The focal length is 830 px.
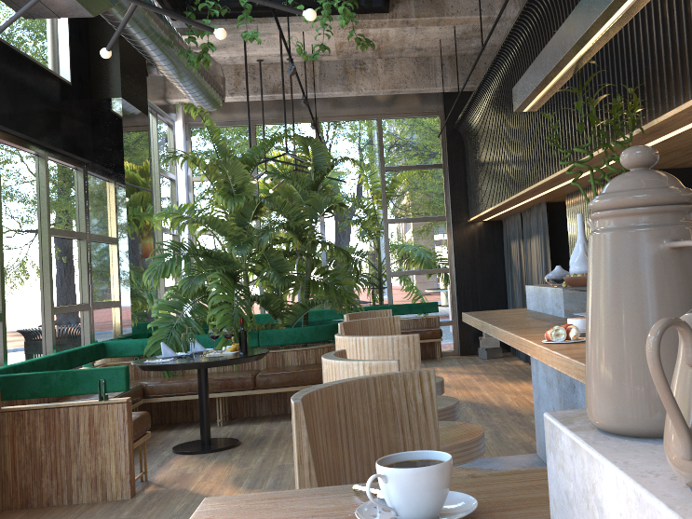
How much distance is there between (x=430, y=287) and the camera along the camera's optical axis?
41.8 feet

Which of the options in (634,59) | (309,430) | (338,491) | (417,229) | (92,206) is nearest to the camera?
(338,491)

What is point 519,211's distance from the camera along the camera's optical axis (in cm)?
1080

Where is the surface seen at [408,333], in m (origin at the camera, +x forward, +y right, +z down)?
(12.08, 0.92, 1.07)

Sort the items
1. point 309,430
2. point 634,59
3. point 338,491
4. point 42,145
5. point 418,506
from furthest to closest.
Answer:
point 42,145, point 634,59, point 309,430, point 338,491, point 418,506

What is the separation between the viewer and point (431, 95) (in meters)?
12.7

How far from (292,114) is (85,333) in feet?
15.1

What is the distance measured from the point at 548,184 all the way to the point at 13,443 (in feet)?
14.9

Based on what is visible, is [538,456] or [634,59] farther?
[538,456]

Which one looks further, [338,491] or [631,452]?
[338,491]

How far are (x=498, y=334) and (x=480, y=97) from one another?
22.4ft

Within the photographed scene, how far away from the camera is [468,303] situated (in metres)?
12.5

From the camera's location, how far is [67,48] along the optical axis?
802 centimetres

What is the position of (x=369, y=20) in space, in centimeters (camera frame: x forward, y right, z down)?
(860, 24, -249)

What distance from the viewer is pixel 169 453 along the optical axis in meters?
6.95

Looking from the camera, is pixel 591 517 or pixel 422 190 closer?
pixel 591 517

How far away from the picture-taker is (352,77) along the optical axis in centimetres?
1196

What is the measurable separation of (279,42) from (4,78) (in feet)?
13.8

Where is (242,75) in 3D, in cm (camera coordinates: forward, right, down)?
(1200, -147, -264)

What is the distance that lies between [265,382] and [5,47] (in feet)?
11.8

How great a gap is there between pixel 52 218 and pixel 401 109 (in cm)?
628

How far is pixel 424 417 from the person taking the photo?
1850 millimetres

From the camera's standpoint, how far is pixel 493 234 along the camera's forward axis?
41.0 feet
